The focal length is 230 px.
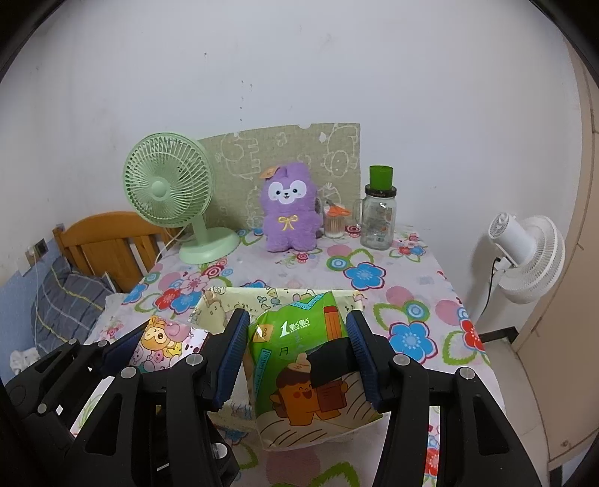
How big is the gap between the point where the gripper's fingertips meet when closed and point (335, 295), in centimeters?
14.0

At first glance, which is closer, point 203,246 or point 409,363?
point 409,363

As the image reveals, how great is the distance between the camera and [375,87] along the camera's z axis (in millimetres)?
434

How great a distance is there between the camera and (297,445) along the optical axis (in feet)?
0.232

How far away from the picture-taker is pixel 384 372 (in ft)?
0.227

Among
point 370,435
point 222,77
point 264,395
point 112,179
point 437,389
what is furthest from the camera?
point 112,179

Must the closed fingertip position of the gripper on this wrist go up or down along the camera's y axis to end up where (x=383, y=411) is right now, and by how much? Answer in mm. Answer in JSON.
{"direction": "down", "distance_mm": 17}

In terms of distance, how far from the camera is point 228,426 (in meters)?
0.187

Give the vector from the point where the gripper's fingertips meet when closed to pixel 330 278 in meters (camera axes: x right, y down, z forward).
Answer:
(0.062, 0.005, 0.314)

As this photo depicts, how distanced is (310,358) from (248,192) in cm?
58.8

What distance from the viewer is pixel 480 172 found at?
49.7 centimetres

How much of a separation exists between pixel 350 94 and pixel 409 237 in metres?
0.394

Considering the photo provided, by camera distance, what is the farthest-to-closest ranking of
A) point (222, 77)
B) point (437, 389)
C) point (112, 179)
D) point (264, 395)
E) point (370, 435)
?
point (112, 179) → point (222, 77) → point (370, 435) → point (264, 395) → point (437, 389)

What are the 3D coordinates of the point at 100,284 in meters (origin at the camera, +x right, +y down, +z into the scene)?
(-0.864, 0.120, 0.734)

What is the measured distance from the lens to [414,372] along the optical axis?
6.6cm

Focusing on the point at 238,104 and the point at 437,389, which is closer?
the point at 437,389

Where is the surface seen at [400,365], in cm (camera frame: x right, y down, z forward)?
(3.7, 3.9, 7.0)

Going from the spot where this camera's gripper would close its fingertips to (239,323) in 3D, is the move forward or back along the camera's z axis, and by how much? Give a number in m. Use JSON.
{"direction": "back", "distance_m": 0.026}

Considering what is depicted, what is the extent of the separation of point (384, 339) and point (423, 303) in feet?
1.058

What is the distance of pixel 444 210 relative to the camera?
0.580 metres

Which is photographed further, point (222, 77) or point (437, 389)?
point (222, 77)

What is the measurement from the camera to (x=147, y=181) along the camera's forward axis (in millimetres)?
374

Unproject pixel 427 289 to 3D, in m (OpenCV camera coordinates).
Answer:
(0.241, 0.061, 0.378)

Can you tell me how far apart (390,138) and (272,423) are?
617 millimetres

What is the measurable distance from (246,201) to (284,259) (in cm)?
23.5

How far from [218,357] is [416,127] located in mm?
641

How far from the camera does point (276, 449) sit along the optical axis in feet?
0.229
